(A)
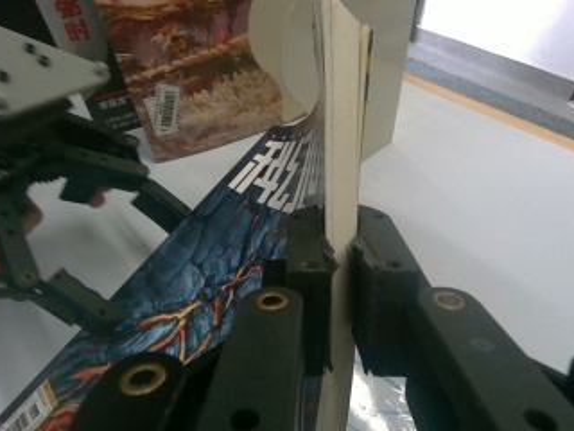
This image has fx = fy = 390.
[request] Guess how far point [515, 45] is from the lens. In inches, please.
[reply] 60.6 inches
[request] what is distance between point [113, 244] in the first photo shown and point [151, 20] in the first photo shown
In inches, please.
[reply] 7.0 inches
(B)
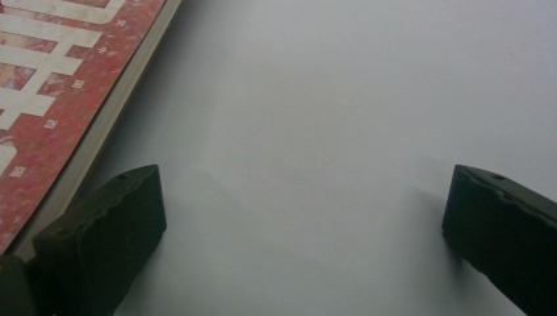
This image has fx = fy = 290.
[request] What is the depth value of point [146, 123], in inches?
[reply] 4.5 inches
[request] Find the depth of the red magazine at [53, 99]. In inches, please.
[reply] 3.2 inches
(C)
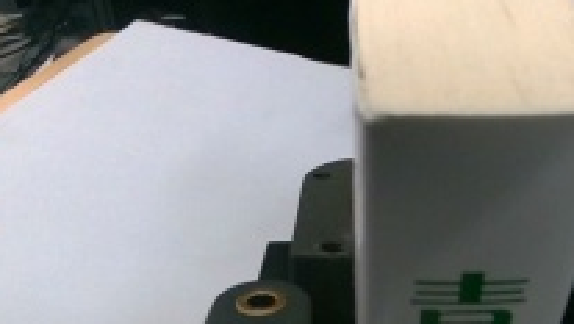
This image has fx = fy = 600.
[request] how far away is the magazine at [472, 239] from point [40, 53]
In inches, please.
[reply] 83.4 inches
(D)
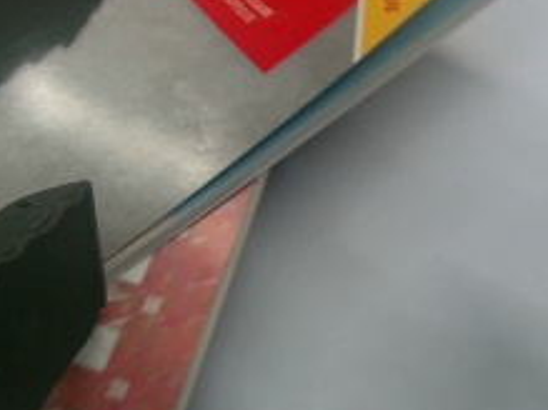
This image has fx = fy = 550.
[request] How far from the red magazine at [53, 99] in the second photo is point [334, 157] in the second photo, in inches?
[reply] 3.6 inches
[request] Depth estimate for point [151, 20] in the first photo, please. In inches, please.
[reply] 12.1 inches
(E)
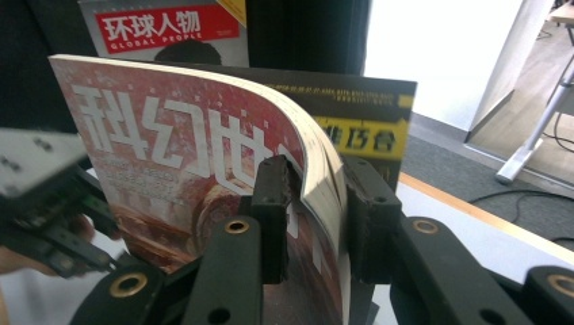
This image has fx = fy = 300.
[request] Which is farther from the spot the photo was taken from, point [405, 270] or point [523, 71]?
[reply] point [523, 71]
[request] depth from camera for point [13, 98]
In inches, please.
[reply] 38.7 inches
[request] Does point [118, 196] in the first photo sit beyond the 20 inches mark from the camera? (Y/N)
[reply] N
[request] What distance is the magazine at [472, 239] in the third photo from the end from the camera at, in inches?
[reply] 2.1 inches
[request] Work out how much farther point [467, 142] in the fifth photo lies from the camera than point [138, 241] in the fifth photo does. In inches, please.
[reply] 58.3 inches
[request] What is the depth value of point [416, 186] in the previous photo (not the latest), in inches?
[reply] 5.3 inches
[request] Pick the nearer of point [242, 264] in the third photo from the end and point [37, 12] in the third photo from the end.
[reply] point [242, 264] in the third photo from the end
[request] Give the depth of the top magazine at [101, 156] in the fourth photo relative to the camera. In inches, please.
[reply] 4.5 inches
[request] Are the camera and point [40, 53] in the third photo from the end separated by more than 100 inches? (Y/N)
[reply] N
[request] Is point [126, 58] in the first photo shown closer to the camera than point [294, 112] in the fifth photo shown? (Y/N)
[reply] N
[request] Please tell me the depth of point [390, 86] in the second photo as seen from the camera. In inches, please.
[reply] 4.8 inches
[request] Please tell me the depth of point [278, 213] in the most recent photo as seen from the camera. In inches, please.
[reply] 2.8 inches
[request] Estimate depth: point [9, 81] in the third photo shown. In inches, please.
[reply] 73.9 inches
